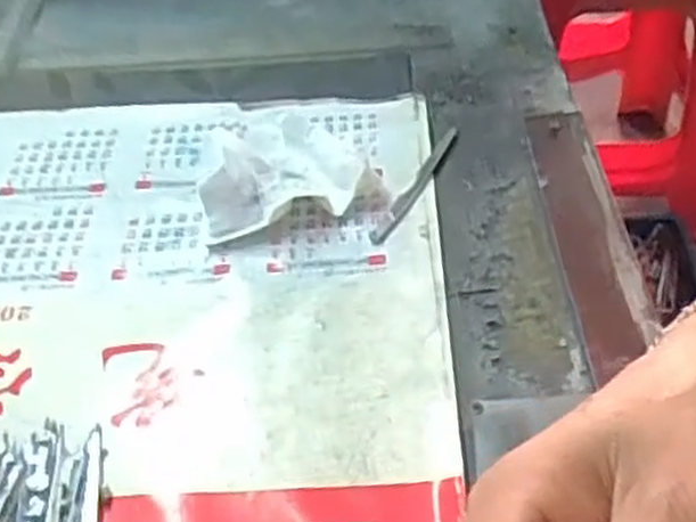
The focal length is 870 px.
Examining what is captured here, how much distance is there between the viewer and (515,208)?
0.471 m

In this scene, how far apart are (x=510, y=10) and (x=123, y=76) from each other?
275 mm

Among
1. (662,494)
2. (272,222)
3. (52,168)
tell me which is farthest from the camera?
(52,168)

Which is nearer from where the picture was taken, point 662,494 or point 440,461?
point 662,494

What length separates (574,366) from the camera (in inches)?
15.61

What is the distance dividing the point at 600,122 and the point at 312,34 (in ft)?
3.709

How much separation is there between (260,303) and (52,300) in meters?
0.109

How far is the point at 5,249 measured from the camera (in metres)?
0.484

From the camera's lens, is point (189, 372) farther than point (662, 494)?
Yes

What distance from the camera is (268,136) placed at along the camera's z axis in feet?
1.748

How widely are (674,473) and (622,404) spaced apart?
0.98 inches

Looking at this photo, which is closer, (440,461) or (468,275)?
(440,461)

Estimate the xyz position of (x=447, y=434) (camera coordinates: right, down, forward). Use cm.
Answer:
(4.3, 7.6, 37.6)

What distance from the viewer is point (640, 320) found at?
407mm

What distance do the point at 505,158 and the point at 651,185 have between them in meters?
0.819

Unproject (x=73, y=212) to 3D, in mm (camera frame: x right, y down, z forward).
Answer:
(-158, -28, 505)

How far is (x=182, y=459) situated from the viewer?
1.234ft

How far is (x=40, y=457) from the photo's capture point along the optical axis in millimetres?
377

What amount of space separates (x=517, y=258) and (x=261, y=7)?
1.065 ft

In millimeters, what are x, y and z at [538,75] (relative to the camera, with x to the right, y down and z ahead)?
(123, -120, 558)

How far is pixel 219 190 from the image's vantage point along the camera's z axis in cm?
46.3

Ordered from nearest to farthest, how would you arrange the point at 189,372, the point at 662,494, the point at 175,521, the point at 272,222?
1. the point at 662,494
2. the point at 175,521
3. the point at 189,372
4. the point at 272,222

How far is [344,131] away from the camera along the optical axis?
1.748ft
